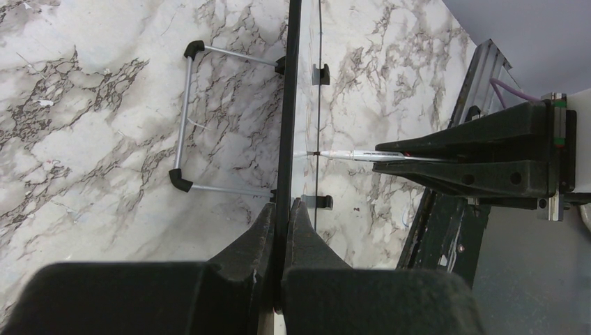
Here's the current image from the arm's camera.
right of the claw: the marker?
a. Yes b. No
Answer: a.
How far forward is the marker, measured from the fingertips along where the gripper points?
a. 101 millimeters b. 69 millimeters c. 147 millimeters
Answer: a.
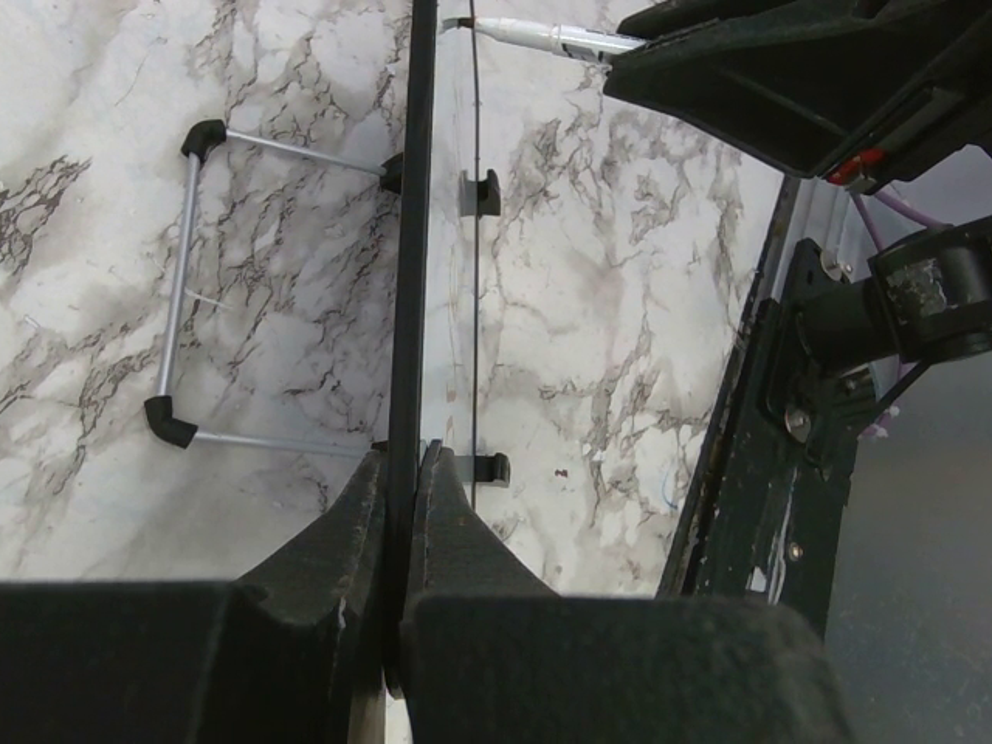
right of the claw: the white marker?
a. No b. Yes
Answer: b.
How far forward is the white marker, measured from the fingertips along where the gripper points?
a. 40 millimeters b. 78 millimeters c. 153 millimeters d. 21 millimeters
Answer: c.
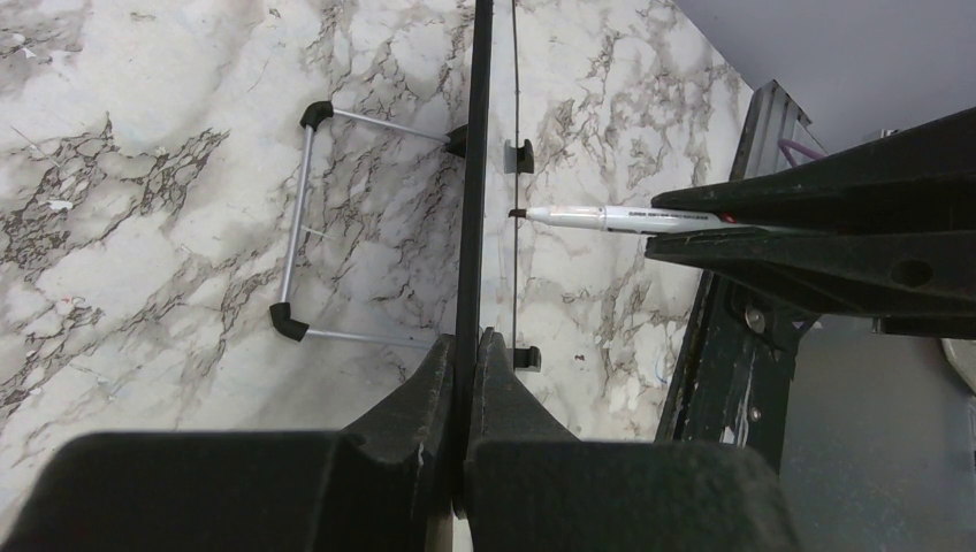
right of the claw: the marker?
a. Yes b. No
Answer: a.
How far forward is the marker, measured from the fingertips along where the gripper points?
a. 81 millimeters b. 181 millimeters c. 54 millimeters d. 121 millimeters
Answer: c.
